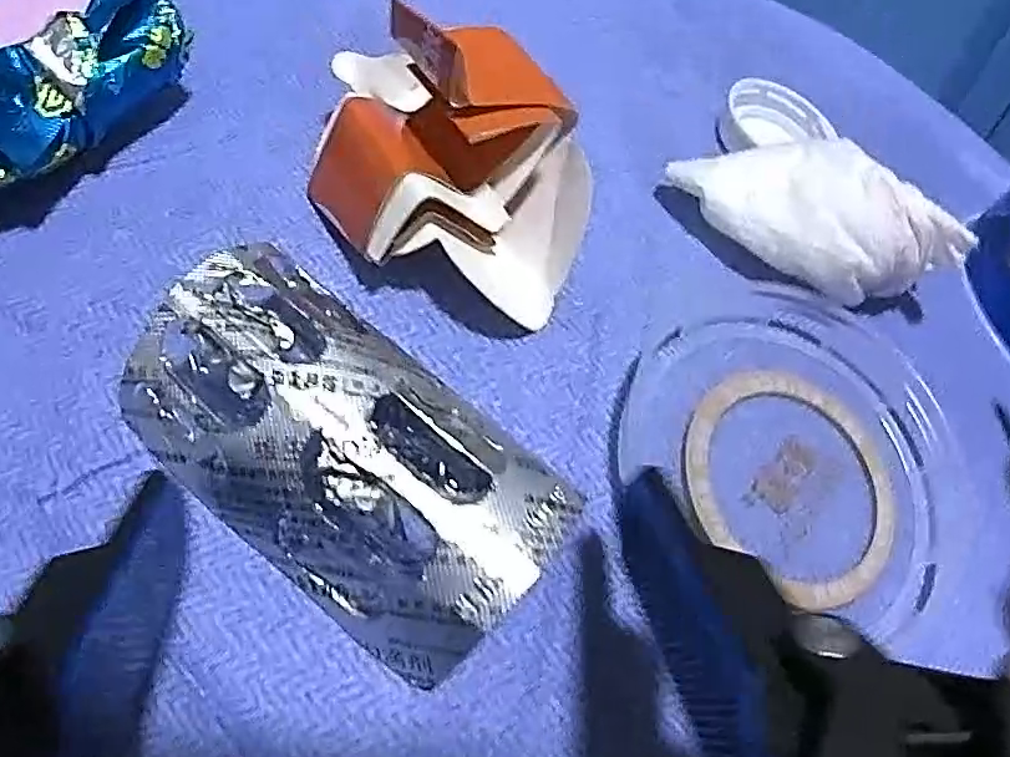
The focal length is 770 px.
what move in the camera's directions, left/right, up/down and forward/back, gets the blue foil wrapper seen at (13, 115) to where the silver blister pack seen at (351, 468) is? 73 millimeters to the right / 63 millimeters down / 31 millimeters back
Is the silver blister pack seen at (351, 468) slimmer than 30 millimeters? No
